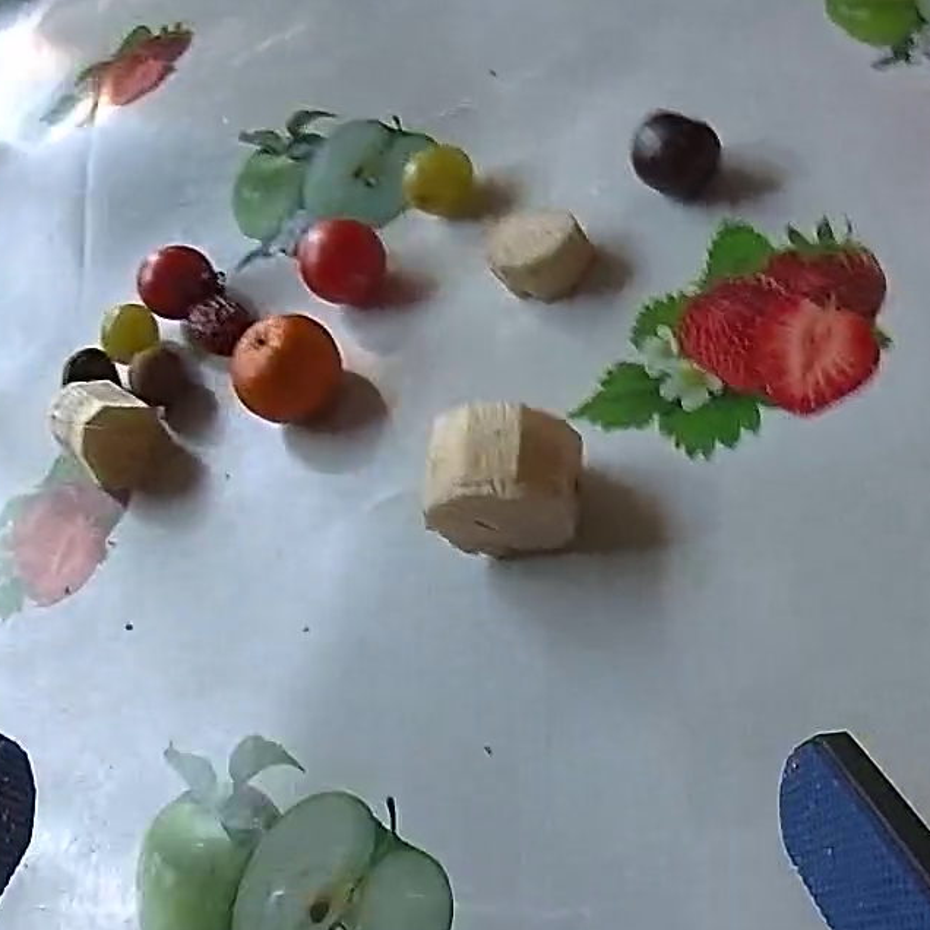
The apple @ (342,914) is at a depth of nineteen centimetres.
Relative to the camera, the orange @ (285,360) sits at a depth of twenty-seven centimetres.
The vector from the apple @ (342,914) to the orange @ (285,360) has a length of sixteen centimetres.
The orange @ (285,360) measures three centimetres across.
